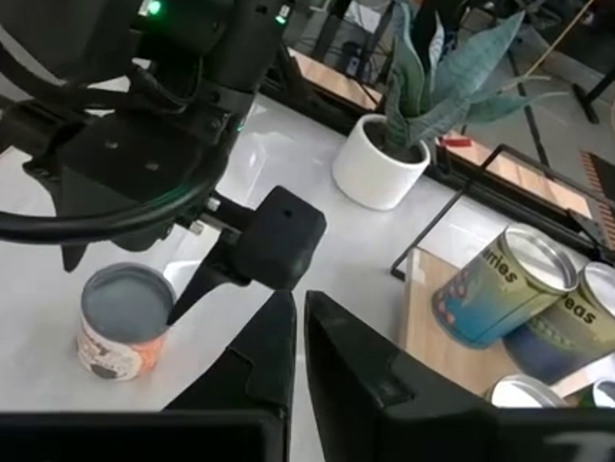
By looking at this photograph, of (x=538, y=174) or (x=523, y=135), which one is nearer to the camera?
(x=538, y=174)

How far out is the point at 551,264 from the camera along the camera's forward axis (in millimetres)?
393

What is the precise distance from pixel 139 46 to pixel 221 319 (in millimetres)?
266

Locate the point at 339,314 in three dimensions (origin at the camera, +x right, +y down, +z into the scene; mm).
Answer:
(6, 16, 91)

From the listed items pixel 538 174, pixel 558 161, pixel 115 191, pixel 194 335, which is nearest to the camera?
pixel 115 191

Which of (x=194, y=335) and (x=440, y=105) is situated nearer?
(x=194, y=335)

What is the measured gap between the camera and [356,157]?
569 millimetres

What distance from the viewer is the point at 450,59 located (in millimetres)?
514

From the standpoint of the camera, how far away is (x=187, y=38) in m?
0.176

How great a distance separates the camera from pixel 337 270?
0.492 meters

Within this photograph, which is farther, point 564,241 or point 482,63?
point 564,241

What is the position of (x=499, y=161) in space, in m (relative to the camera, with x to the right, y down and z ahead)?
(0.324, -0.118, 0.828)

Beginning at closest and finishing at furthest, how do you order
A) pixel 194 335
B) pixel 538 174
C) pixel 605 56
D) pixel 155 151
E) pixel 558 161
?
pixel 155 151, pixel 194 335, pixel 538 174, pixel 558 161, pixel 605 56

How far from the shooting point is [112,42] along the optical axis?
0.153 m

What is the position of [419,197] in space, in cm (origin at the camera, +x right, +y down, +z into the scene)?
(15.0, -4.6, 65.3)

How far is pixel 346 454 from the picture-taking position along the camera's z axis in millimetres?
74

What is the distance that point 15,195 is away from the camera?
38.4 cm

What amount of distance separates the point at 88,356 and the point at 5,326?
0.068m

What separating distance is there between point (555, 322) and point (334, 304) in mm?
373

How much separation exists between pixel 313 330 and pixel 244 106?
0.162m

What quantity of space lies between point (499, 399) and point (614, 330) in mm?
169

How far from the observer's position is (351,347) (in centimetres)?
7.7

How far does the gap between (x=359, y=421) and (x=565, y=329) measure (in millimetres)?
396
